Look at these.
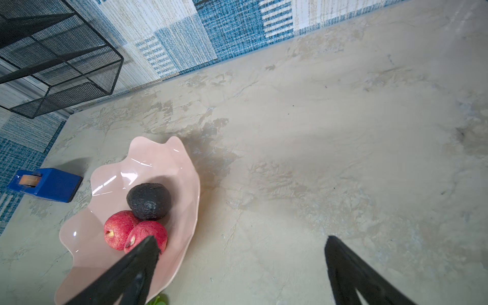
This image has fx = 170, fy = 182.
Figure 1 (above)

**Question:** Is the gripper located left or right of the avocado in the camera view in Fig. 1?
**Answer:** Right.

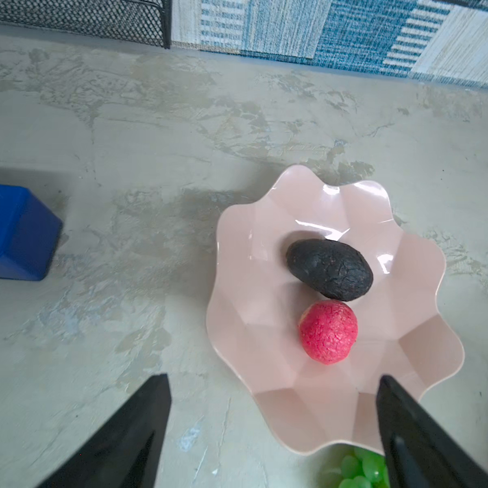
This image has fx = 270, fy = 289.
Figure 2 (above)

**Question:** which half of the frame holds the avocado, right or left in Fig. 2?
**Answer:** Right.

